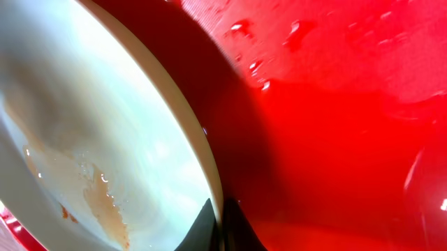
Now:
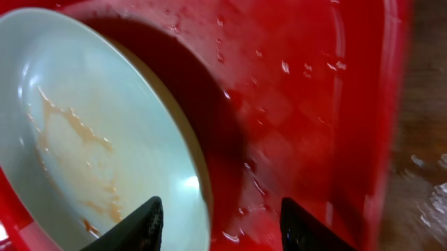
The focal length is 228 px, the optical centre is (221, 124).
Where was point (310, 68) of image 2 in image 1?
moved
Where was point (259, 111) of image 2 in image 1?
moved
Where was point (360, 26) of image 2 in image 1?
out of view
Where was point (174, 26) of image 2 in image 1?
out of view
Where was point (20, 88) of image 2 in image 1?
out of view
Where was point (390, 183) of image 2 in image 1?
out of view
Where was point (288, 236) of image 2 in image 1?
on the gripper
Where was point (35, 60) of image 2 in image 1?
out of view
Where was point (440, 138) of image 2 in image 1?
out of view
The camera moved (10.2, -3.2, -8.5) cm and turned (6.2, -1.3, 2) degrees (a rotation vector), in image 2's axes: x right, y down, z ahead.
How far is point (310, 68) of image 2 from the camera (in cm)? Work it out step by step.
In image 1: it moved, so can't triangulate
Depth ≈ 8.2 cm
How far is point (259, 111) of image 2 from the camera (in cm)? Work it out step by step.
In image 1: it moved, so can't triangulate
Depth ≈ 9.6 cm
